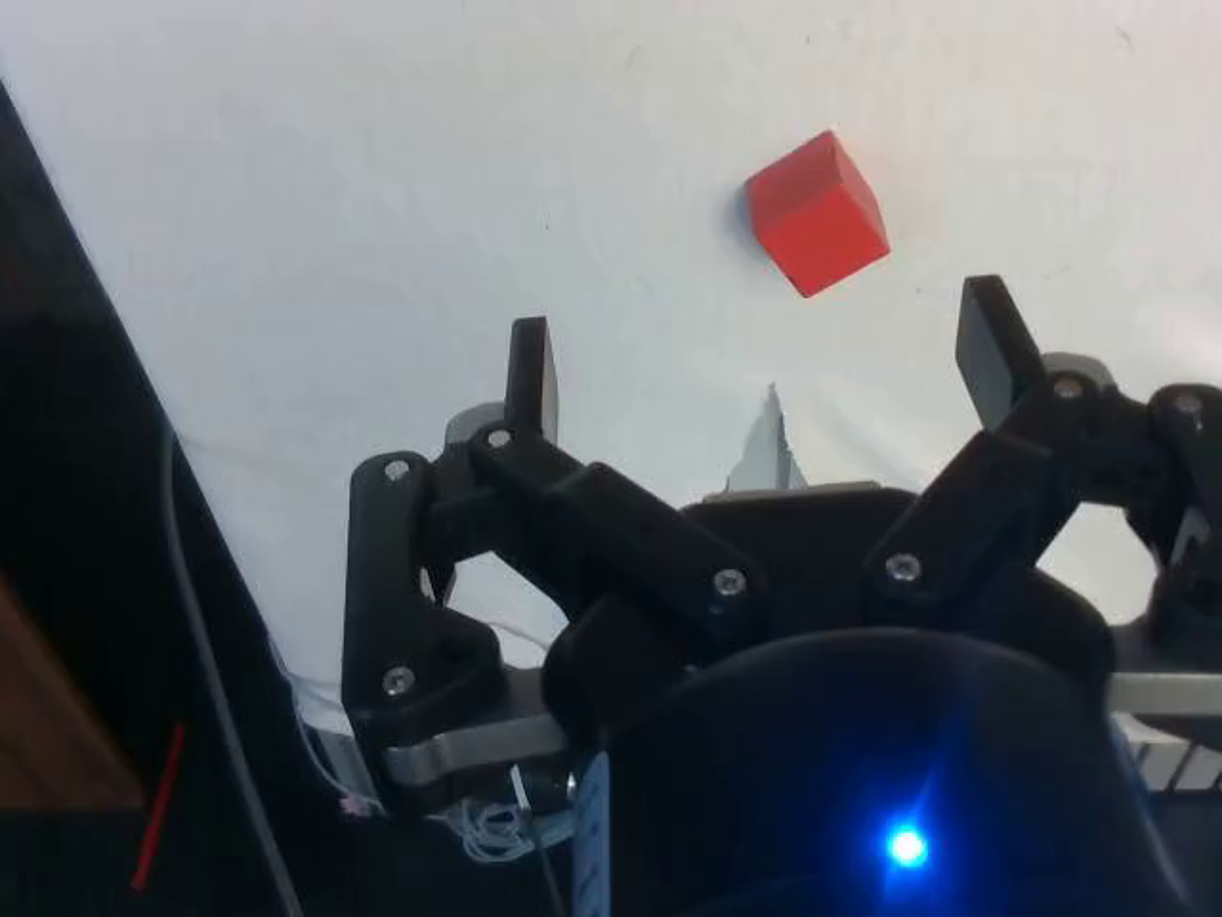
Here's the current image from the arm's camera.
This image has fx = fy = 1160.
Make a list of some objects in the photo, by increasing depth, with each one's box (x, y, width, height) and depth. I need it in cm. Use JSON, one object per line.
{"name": "red cube", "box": [747, 130, 143, 166], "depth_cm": 54.8}
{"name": "brown wooden box", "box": [0, 577, 143, 235], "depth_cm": 106.5}
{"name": "coiled white cable", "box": [430, 799, 143, 66], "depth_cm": 107.8}
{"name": "red stick", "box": [130, 722, 55, 170], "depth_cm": 111.6}

